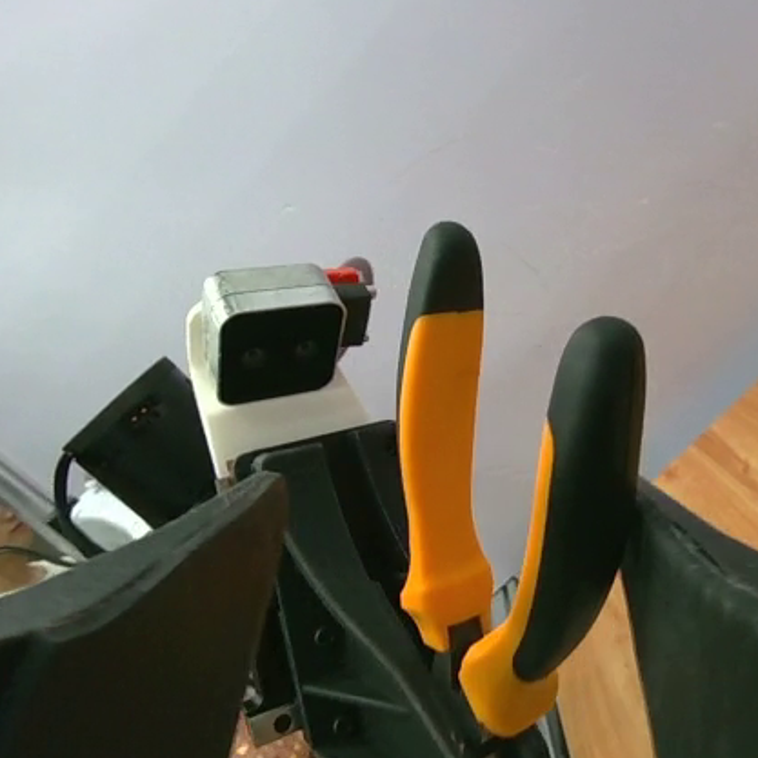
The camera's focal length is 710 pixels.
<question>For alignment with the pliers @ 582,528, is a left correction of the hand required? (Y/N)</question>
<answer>N</answer>
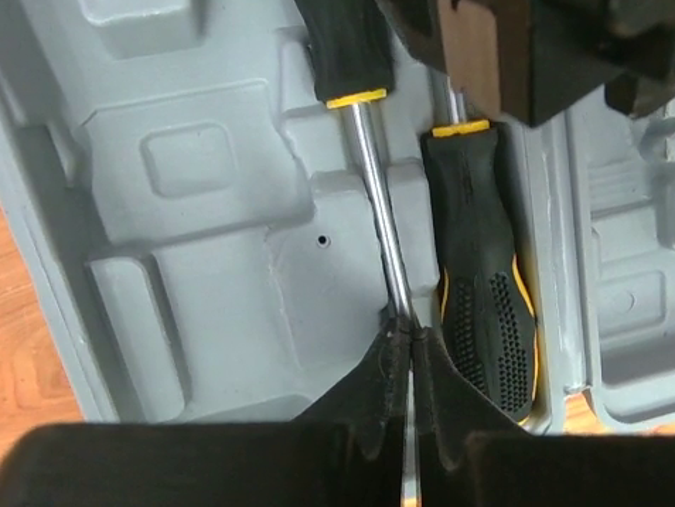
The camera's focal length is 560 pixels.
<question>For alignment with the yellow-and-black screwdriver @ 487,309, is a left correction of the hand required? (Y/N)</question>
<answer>N</answer>
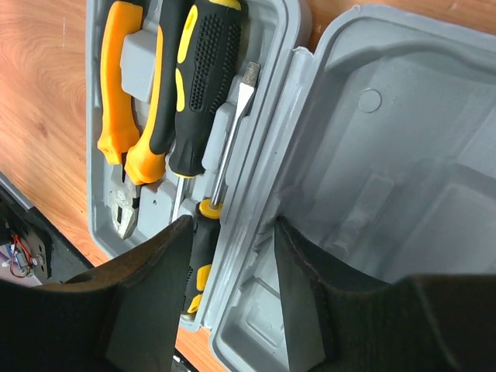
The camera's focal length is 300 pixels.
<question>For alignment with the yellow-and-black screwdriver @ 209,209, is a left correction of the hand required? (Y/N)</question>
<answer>Y</answer>
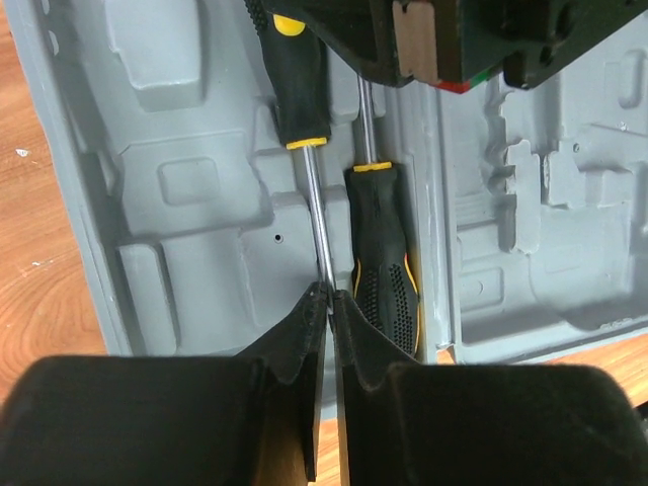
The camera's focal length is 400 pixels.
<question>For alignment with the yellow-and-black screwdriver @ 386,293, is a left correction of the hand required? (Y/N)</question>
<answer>N</answer>
